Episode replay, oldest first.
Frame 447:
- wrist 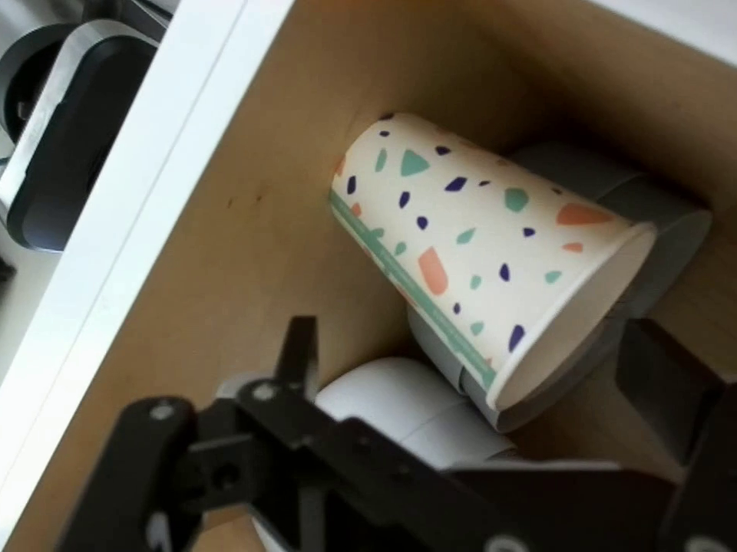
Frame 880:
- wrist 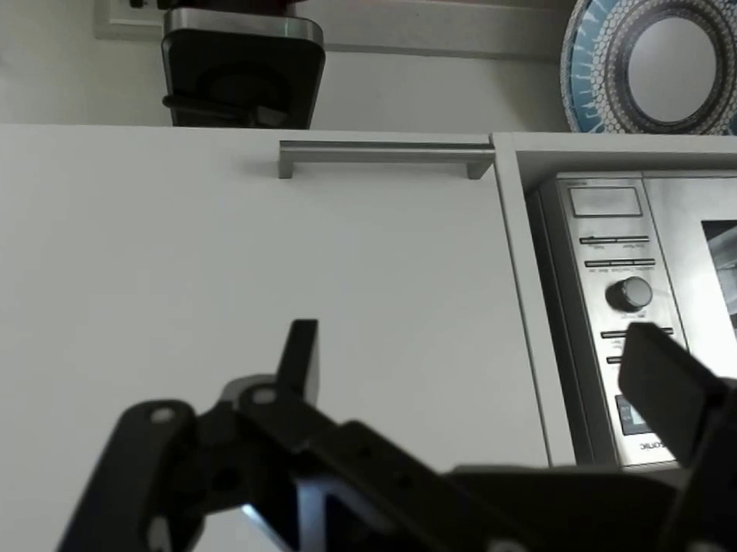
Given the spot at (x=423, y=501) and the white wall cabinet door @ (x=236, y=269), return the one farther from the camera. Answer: white wall cabinet door @ (x=236, y=269)
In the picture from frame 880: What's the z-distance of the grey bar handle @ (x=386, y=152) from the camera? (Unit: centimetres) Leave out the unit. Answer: 46.5
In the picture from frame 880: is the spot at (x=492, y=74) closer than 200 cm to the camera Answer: yes
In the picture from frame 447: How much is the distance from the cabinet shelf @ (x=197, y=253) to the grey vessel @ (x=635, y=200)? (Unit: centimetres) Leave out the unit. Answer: 21.6
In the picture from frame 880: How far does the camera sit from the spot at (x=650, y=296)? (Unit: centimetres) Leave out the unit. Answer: 48.7
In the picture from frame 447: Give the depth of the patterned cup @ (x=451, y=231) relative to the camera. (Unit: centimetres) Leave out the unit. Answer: 20.3
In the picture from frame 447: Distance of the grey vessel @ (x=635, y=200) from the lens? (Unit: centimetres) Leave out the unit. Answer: 28.8
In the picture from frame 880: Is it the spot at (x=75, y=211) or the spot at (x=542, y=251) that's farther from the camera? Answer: spot at (x=542, y=251)
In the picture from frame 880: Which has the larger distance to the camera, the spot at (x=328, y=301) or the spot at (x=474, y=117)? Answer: spot at (x=474, y=117)
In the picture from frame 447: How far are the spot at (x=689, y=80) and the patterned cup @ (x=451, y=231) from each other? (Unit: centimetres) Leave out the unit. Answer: 8.7
